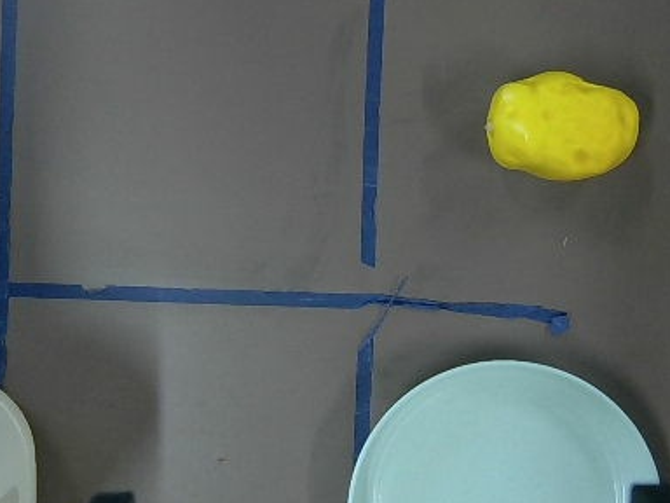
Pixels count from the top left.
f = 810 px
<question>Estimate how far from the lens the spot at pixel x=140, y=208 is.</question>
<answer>53.5 centimetres</answer>
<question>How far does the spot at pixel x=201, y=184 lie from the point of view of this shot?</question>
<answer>53.3 centimetres</answer>
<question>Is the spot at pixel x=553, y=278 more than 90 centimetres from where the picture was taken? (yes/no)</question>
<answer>no</answer>
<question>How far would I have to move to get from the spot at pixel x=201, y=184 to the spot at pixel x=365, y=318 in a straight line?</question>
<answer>14.1 centimetres</answer>
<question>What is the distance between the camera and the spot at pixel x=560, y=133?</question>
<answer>47.1 centimetres</answer>
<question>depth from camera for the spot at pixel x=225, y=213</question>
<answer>53.4 centimetres</answer>
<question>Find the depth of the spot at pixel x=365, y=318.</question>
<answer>53.8 centimetres</answer>
